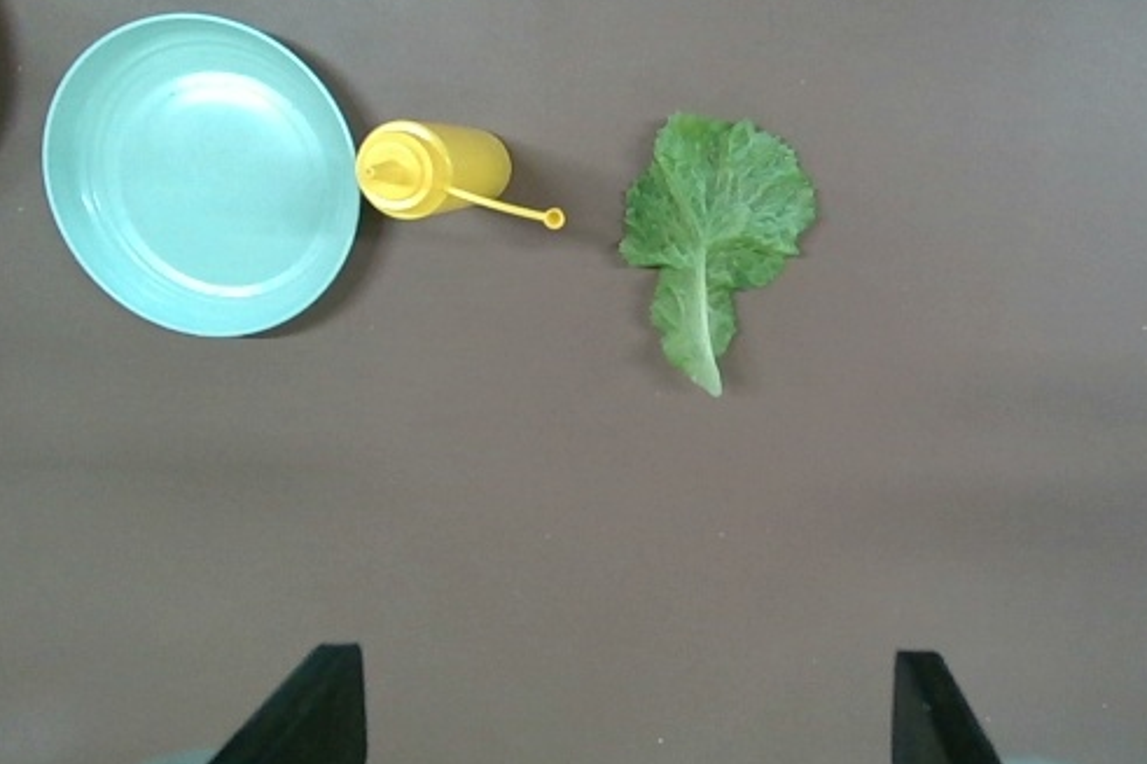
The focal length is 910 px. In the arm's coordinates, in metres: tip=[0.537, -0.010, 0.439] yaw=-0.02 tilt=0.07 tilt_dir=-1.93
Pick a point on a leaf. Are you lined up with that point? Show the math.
Leaf: pixel (720, 209)
Spot straight below the gripper: (689, 316)
Gap right in the image ≈ 0.020 m
Gap up in the image ≈ 0.066 m
Image right, in the arm's axes = (cos(yaw), sin(yaw)) = (cos(-0.02), sin(-0.02)) = (1.000, -0.020)
Image up, in the arm's axes = (-sin(yaw), cos(yaw)) = (0.020, 1.000)
Move = gap right · image right + gap up · image up = 0.020 · (1.000, -0.020) + 0.066 · (0.020, 1.000) = (0.021, 0.066) m
Target = tip + move = (0.537, -0.010) + (0.021, 0.066) = (0.558, 0.056) m
Length of the move = √(0.021² + 0.066²) = 0.069 m
Lined up (within 0.02 m)? 0.069 ≥ 0.02, so no
